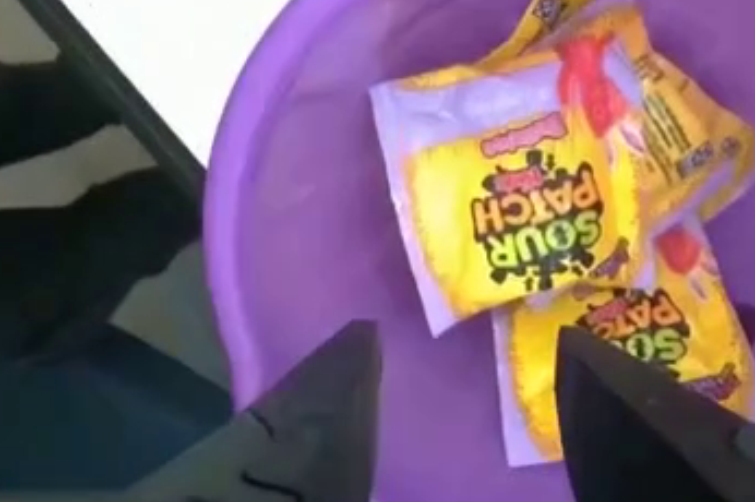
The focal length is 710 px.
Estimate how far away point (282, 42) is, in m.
0.142
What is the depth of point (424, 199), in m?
0.196
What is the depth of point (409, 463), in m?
0.190
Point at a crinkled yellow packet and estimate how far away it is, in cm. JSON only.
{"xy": [513, 182], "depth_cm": 19.5}
